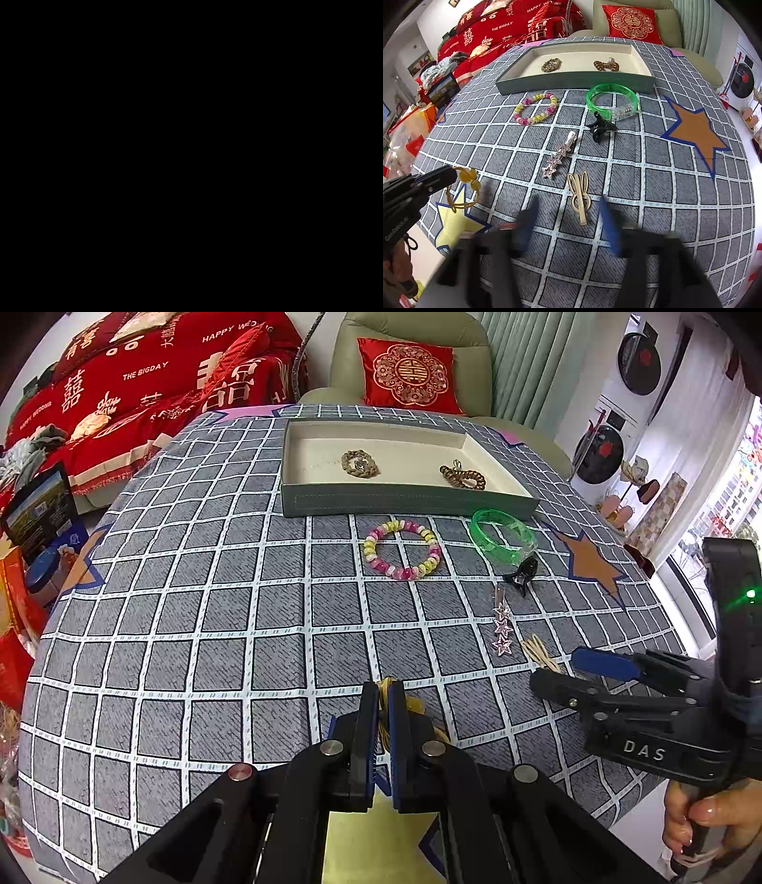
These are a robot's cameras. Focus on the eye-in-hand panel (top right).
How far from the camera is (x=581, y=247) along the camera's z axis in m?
0.116

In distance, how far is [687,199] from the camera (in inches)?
4.56

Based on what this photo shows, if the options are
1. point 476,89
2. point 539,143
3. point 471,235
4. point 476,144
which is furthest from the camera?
point 476,89

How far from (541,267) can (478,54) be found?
6.158ft

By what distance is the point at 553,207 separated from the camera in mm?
138

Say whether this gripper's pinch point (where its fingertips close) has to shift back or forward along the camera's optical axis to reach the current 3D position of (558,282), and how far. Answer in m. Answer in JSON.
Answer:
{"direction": "back", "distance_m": 0.028}

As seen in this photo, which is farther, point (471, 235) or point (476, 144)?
point (476, 144)

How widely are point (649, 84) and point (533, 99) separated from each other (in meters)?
0.193

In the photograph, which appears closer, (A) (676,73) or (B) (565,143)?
(B) (565,143)

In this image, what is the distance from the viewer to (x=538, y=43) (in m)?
0.440

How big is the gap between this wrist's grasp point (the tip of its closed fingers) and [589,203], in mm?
20

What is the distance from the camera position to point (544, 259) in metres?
0.114

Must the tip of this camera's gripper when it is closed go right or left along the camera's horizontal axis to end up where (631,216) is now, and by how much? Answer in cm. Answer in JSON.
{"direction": "right", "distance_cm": 5.8}

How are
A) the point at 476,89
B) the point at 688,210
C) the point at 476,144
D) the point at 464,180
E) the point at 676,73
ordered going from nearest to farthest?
1. the point at 688,210
2. the point at 464,180
3. the point at 476,144
4. the point at 676,73
5. the point at 476,89

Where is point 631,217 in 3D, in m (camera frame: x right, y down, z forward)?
(0.059, 0.052, 0.121)

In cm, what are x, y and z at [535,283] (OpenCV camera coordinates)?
(-3.2, 11.8, 10.2)

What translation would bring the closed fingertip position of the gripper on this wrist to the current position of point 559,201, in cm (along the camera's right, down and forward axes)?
(-1.0, 0.2, 1.1)

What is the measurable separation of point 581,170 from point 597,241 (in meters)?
0.074

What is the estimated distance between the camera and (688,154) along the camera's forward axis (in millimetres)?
140

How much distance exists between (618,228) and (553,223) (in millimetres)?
71

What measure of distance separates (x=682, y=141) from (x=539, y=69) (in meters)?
0.314

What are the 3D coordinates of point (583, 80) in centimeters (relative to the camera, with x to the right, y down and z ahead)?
(2.4, -13.0, 20.4)

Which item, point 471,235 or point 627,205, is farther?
point 627,205

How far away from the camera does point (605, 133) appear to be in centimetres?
17.1

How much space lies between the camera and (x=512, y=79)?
21.6 centimetres

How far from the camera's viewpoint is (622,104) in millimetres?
191

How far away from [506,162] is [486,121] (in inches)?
4.35
